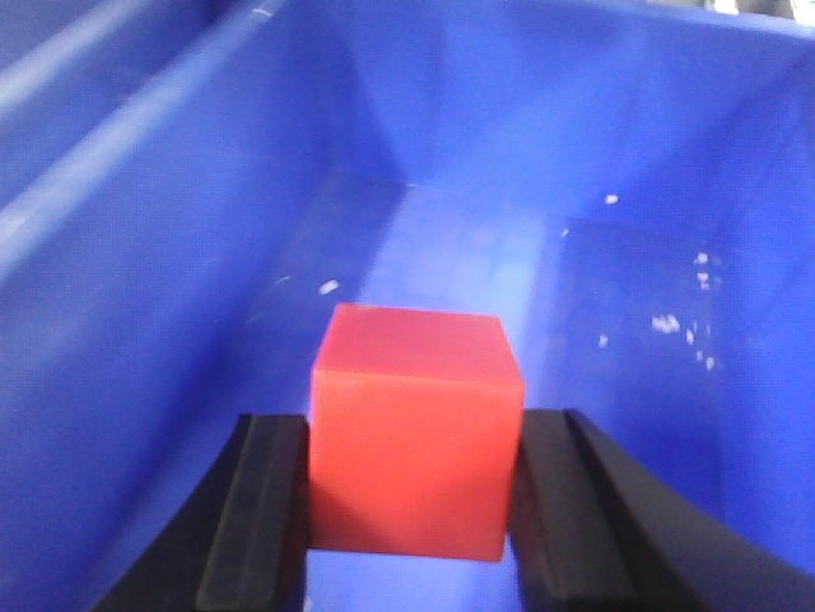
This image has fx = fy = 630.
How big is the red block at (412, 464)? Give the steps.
Actual size ≈ 4.5 cm
Endpoints: (406, 553), (423, 311)
Size in the image = √((423 - 406)² + (553 - 311)²) = 243 px
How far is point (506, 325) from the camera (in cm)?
42.6
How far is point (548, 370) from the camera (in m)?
0.402
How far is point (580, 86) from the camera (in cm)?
43.0
